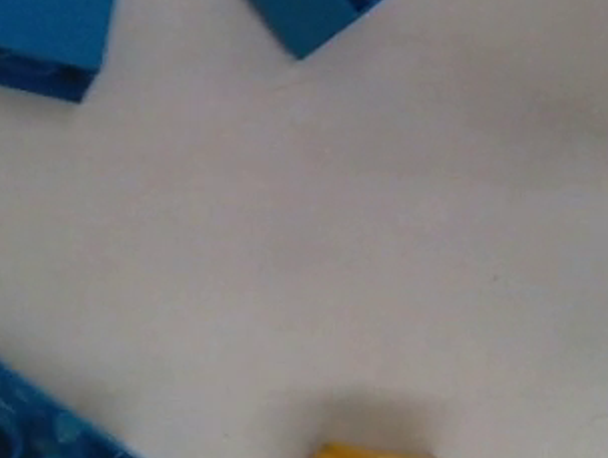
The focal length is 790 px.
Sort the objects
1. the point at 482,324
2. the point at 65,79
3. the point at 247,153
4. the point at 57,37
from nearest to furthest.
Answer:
the point at 57,37
the point at 65,79
the point at 247,153
the point at 482,324

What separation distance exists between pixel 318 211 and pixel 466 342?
0.209 ft

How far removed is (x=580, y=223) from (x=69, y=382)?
0.174m

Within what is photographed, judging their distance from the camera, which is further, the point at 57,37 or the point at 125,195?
the point at 125,195

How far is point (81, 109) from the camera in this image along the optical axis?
0.208 meters

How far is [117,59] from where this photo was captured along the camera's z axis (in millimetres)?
213

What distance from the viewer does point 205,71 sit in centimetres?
22.3

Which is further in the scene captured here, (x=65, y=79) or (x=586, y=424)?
(x=586, y=424)

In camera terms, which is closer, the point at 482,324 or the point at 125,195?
the point at 125,195

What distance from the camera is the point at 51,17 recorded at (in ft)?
0.578

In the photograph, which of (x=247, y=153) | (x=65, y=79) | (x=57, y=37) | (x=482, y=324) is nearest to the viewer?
(x=57, y=37)

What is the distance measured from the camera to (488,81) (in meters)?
0.262

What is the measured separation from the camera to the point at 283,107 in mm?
231

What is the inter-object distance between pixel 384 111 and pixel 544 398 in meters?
0.107

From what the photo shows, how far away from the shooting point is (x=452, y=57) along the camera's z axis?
257mm

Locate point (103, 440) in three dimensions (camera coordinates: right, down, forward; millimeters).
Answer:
(-44, 46, 180)

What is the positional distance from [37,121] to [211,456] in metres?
0.098

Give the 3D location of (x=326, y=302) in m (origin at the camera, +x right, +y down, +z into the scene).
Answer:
(0.007, 0.021, 0.230)

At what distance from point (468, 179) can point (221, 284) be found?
0.293 feet

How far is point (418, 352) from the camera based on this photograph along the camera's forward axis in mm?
241

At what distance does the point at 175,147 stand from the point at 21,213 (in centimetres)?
4.4

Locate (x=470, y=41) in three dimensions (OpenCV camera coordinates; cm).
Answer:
(5.6, -6.4, 26.1)

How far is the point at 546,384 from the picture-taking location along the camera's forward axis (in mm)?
258
